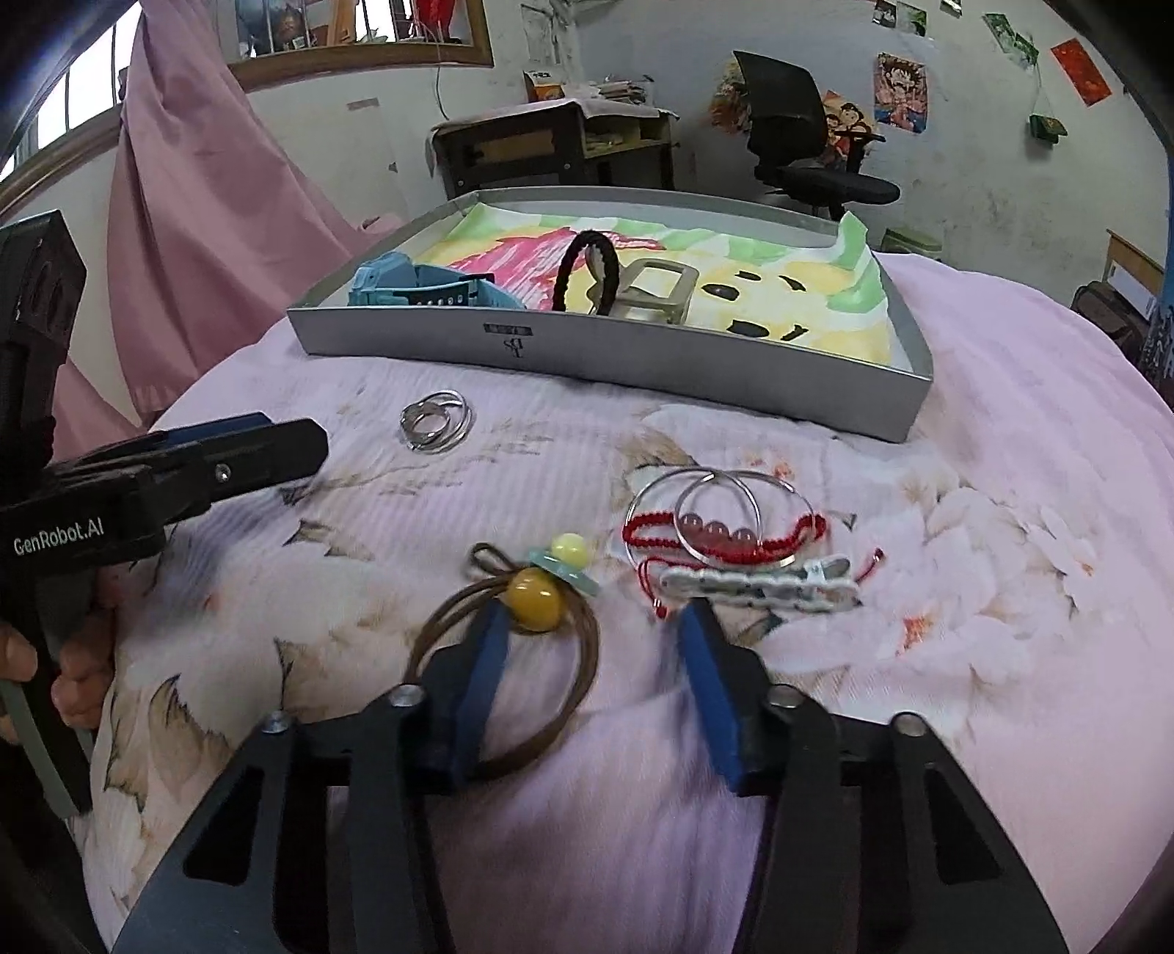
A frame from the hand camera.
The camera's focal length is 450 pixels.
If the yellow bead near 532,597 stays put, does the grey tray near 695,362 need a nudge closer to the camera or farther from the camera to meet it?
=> Closer.
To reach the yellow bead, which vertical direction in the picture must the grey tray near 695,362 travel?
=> Down.
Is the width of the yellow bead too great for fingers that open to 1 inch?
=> No.
